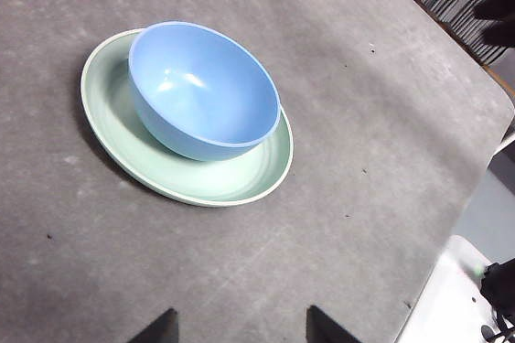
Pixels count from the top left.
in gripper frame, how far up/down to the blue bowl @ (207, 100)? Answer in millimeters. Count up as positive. 38
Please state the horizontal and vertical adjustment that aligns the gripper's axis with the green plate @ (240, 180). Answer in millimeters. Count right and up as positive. (-5, -31)
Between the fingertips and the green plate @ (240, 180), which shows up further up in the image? the green plate @ (240, 180)
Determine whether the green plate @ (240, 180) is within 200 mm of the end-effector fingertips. nope
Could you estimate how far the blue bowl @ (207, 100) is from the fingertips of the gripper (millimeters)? 330
